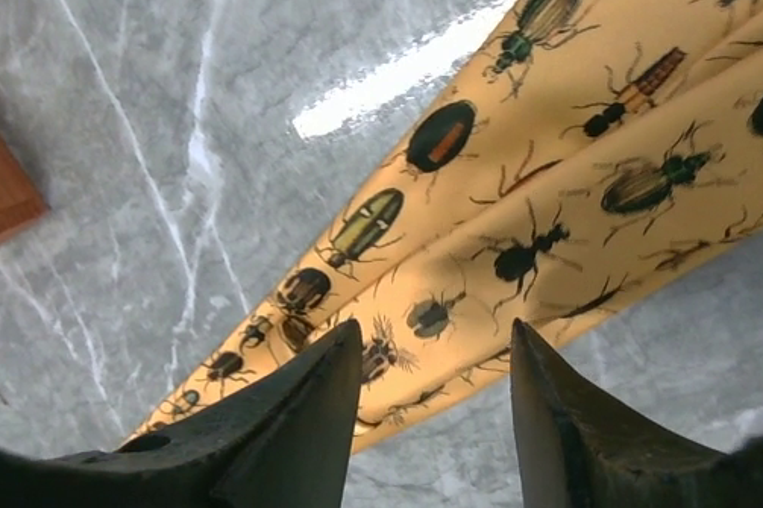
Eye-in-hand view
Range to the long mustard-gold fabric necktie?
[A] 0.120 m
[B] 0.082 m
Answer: A
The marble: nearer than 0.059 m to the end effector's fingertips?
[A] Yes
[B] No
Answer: B
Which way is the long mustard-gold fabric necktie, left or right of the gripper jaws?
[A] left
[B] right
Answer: B
